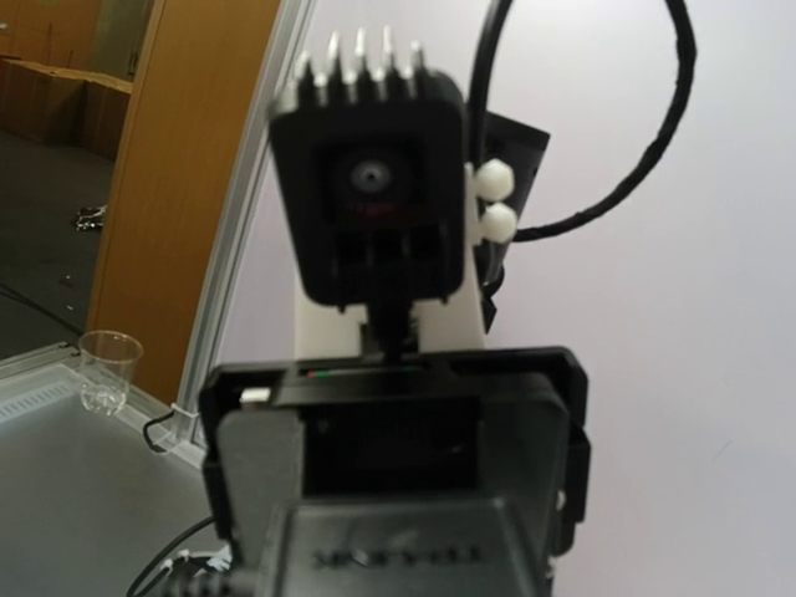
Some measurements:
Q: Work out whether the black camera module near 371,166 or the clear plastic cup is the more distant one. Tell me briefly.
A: My answer is the clear plastic cup.
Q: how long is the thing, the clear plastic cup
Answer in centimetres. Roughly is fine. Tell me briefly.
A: Best guess, 12 cm.
